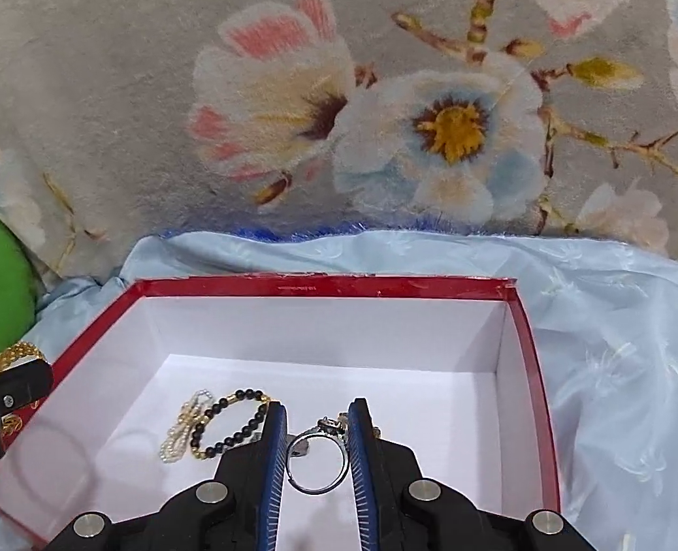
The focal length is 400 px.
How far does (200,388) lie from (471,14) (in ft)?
1.321

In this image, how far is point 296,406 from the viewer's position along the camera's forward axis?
307 mm

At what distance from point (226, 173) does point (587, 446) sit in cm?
41.5

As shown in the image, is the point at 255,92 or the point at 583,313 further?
the point at 255,92

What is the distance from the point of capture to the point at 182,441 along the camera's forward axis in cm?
28.0

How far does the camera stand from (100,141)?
1.276ft

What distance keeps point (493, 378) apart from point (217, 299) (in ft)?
0.780

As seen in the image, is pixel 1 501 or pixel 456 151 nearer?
pixel 1 501

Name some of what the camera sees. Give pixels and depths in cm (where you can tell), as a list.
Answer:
- silver ring (317, 465)
- box (382, 287): 29.4 cm

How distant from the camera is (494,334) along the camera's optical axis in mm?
289

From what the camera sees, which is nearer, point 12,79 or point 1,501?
point 1,501

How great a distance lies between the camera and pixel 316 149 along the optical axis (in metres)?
0.389

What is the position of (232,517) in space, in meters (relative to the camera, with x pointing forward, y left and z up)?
(0.069, 0.021, -0.049)

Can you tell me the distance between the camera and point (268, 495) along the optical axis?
0.250 feet

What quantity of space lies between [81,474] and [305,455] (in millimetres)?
191

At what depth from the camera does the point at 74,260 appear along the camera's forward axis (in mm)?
505

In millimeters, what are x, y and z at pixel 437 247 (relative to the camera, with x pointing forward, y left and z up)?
(383, -95, 28)

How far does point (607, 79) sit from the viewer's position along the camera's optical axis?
283mm
